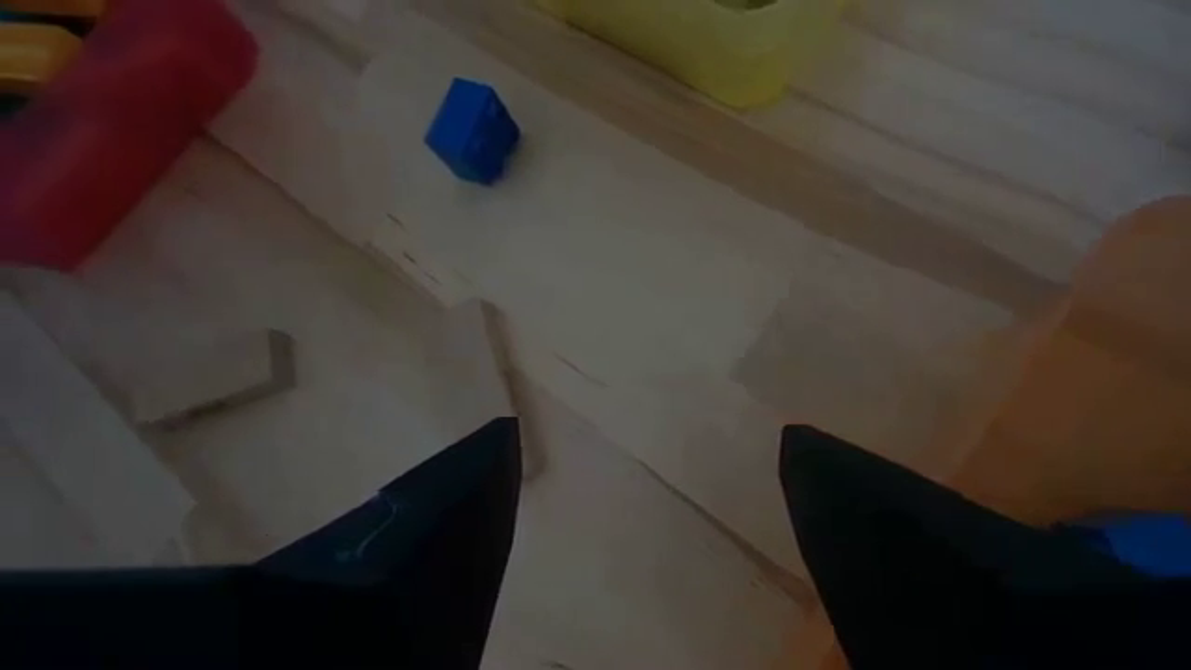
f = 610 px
Operator: If the pale wooden block at (226, 373) tows the blue brick at (473, 136) behind it, which way is the pair heading in the image, left or right?
Robot: left
Operator: If the gripper were lined up over the blue brick at (473, 136) but meant to reach the pale wooden block at (226, 373), which way should it shift in the image, right or left?
Robot: left
